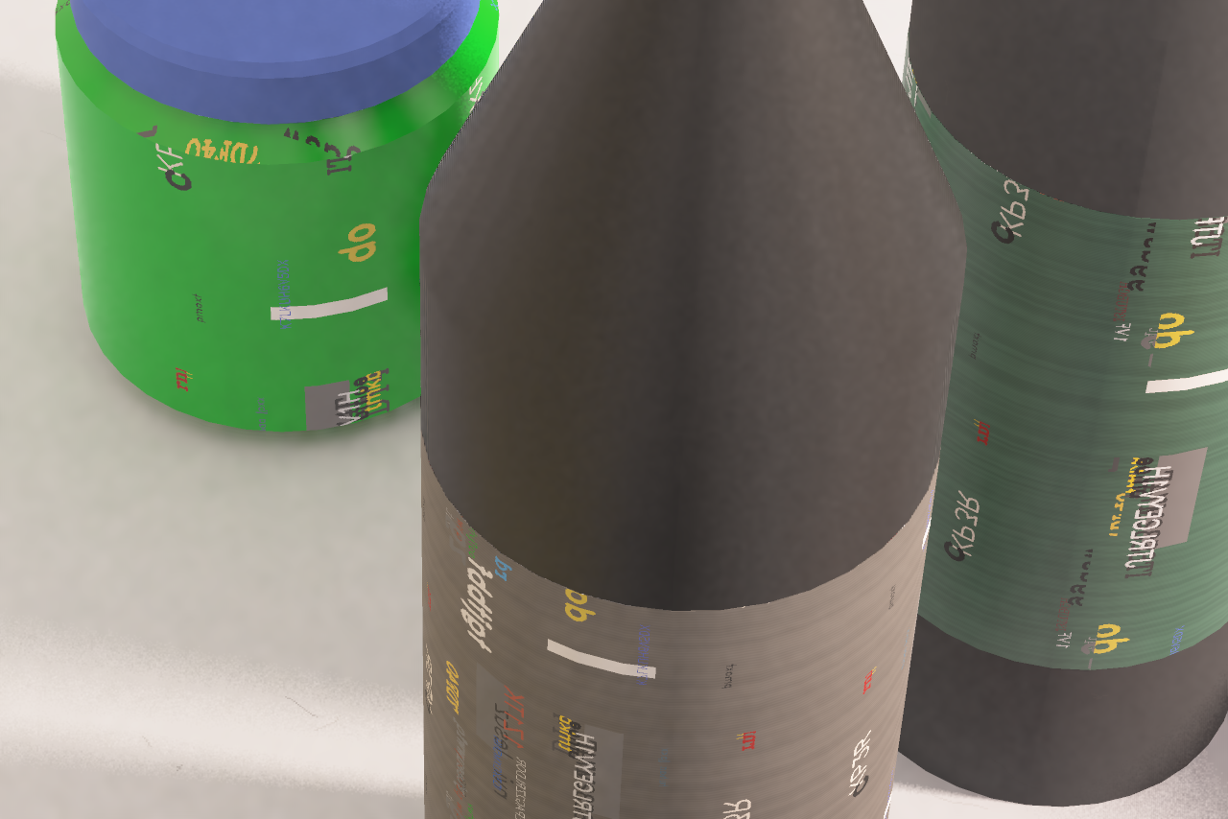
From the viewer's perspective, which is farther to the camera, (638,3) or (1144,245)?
(1144,245)

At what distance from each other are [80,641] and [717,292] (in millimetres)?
255

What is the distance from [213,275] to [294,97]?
0.153 ft

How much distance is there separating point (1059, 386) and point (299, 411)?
0.183 m

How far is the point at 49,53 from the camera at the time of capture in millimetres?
812

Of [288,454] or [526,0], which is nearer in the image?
[288,454]

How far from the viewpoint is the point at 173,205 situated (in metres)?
0.690

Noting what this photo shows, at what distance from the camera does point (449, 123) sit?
0.691 metres

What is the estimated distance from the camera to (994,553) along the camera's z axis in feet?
2.081

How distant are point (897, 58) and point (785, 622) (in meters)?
0.320

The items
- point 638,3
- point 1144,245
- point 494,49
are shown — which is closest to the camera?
point 638,3

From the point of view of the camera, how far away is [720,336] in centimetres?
48.2

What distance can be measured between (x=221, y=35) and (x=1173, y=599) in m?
0.198

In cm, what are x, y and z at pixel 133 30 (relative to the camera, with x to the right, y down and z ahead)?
(-8.7, -6.9, 67.1)

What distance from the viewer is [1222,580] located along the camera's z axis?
64.6 cm

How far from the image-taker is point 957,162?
58.3 cm

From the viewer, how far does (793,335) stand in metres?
0.484

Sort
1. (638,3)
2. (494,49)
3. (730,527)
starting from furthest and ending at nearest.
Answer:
(494,49) → (730,527) → (638,3)

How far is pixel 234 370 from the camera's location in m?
0.718

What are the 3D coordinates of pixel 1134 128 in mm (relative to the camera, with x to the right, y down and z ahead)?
(78, -42, 557)

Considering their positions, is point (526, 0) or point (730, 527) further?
point (526, 0)

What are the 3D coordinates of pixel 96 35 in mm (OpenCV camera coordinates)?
(-95, -69, 680)

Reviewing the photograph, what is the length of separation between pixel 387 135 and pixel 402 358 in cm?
6.0
